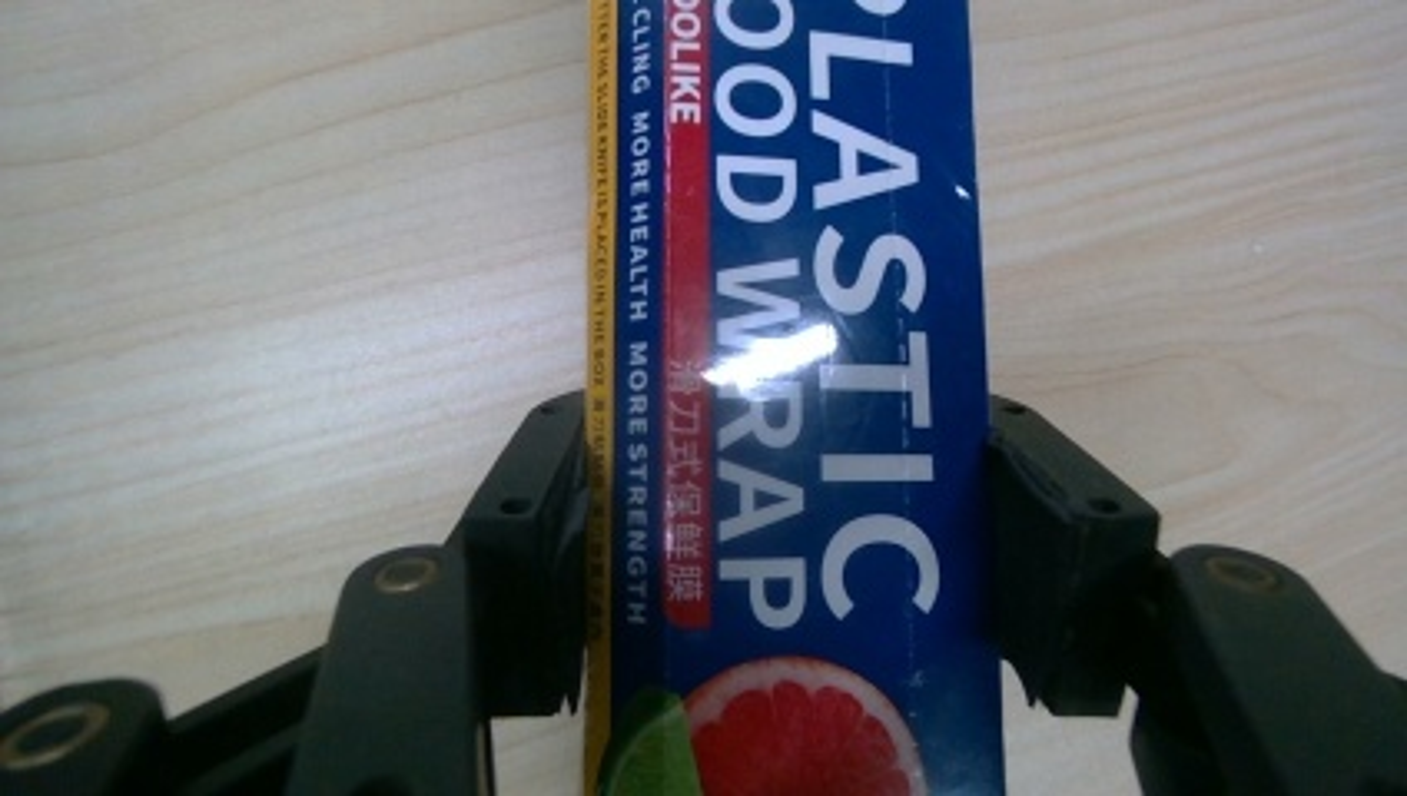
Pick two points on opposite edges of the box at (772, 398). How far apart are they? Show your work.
True span ≈ 4.5 cm
Edges: (589, 398), (987, 398)
Apparent span = 987 − 589 = 398 px
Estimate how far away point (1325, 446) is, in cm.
17.7
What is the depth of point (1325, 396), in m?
0.177
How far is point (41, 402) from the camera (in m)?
0.141
